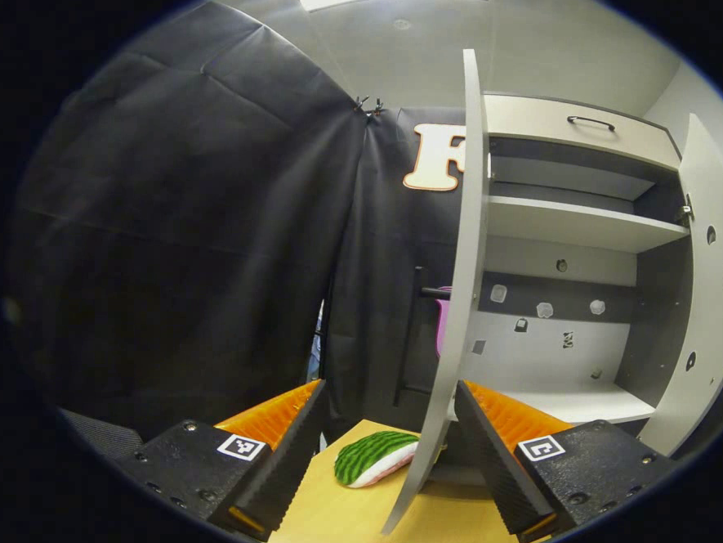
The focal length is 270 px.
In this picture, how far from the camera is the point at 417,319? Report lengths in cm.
73.2cm
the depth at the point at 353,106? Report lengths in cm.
82.6cm
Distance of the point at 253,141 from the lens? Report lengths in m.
0.468m
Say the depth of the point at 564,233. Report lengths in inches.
17.9in
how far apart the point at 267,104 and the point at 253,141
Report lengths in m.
0.124m
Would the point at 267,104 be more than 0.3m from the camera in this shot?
Yes
